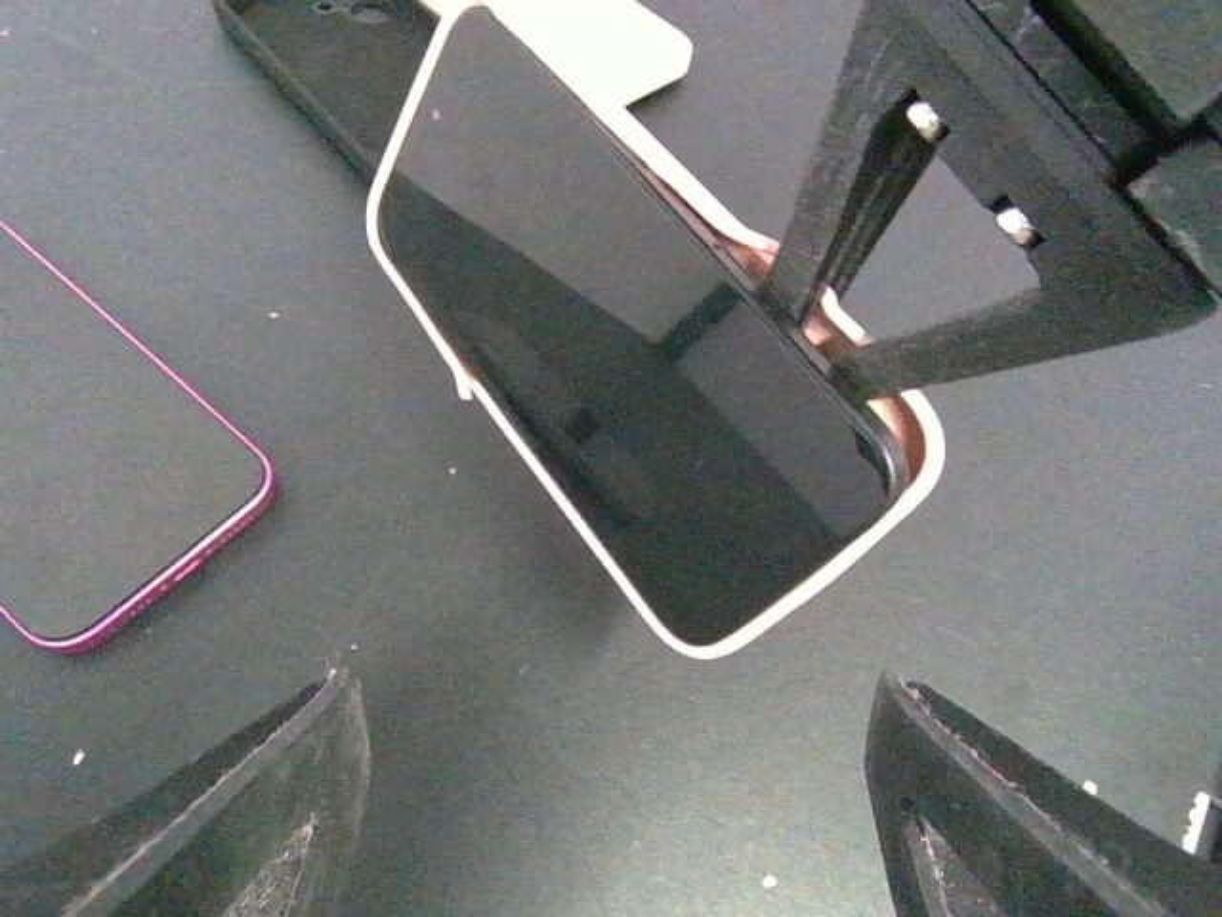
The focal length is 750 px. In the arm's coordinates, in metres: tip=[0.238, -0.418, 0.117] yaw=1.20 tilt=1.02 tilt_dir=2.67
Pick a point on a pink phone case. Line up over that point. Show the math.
Pink phone case: at (96, 635)
Going straight down, the gripper lands at: (547, 825)
Error right in the picture ≈ -0.115 m
Error up in the picture ≈ 0.038 m
Picture right, in the arm's axes = (cos(yaw), sin(yaw)) = (cos(1.20), sin(1.20)) = (0.362, 0.932)
Picture up, in the arm's axes = (-sin(yaw), cos(yaw)) = (-0.932, 0.362)
Move = error right · picture right + error up · picture up = -0.115 · (0.362, 0.932) + 0.038 · (-0.932, 0.362) = (-0.077, -0.093) m
New position = tip + move = (0.238, -0.418) + (-0.077, -0.093) = (0.161, -0.511) m
Length of the move = √((-0.077)² + (-0.093)²) = 0.121 m
Lined up before the move (within 0.02 m)? 0.121 ≥ 0.02, so no
